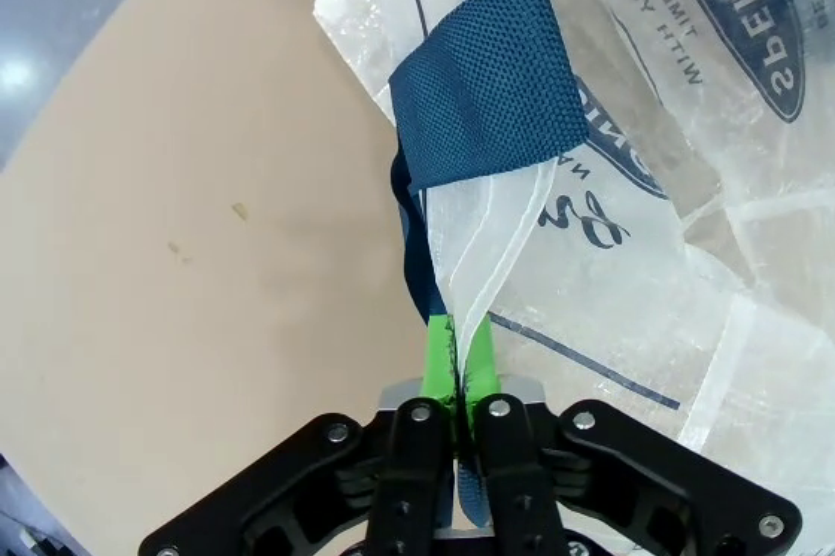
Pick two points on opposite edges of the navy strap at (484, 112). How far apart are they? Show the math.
Physical span: about 3.7 cm
Opposite edges: (453, 10), (503, 171)
Apparent span = sqrt((503 - 453)^2 + (171 - 10)^2) = 169 px
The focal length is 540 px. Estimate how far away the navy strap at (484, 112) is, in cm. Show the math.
Depth = focal length * physical span / apparent span = 540 * 3.7 / 169 = 11.8 cm
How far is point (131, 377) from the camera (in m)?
0.33
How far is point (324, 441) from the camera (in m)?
0.09
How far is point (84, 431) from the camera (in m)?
0.33
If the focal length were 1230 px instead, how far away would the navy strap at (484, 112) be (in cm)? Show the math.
Depth = focal length * physical span / apparent span = 1230 * 3.7 / 169 = 26.9 cm
